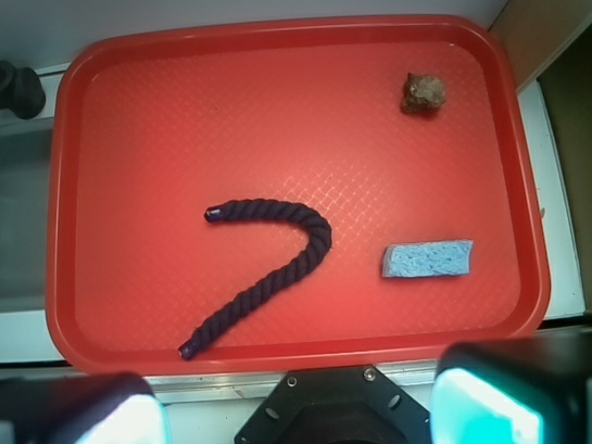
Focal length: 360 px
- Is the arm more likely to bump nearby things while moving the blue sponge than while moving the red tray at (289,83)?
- No
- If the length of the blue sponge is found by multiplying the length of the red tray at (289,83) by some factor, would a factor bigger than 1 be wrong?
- Yes
